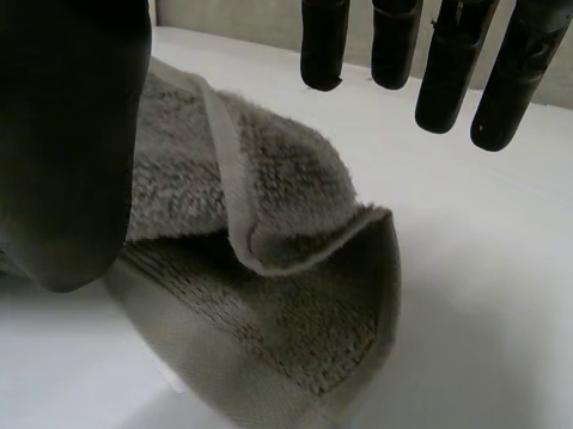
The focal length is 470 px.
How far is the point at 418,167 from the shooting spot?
14.97 inches

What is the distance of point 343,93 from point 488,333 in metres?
0.44

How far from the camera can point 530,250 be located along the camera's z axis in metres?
0.26

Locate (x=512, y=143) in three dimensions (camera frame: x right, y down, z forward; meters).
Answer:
(0.222, -0.069, 0.450)

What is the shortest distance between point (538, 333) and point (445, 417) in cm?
7.2

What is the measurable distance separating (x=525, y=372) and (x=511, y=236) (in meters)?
0.12

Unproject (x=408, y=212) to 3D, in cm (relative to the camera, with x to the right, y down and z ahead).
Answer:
(8.0, -0.2, 30.5)

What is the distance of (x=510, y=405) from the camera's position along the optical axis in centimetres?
15.7

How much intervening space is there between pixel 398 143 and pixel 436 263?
20.6 cm

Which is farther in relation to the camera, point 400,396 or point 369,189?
point 369,189

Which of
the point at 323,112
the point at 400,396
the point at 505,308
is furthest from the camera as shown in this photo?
the point at 323,112

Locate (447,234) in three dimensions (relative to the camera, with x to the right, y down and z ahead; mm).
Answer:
(97, 12, 278)

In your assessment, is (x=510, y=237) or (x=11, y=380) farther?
(x=510, y=237)

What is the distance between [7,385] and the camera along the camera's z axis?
0.16m

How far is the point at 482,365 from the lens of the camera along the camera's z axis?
17.8cm

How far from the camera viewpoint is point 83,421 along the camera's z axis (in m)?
0.15

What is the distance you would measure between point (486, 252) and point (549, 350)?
0.267 feet

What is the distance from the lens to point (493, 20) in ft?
2.00

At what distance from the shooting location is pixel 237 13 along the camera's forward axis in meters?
0.85

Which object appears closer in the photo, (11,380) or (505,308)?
(11,380)

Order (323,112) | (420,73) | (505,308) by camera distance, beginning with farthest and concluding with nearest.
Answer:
(420,73)
(323,112)
(505,308)

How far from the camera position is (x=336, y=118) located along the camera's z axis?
0.49 meters
